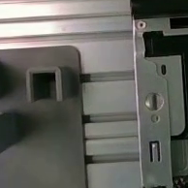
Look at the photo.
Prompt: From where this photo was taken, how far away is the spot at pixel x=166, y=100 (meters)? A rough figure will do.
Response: 0.20 meters.

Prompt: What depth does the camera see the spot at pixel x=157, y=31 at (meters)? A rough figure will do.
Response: 0.20 meters.

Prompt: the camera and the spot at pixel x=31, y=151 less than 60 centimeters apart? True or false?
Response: True.

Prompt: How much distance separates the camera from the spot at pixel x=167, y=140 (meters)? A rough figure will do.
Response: 0.21 meters.

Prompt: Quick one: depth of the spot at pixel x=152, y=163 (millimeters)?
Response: 207 millimeters.

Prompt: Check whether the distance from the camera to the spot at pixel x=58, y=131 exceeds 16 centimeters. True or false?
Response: True.

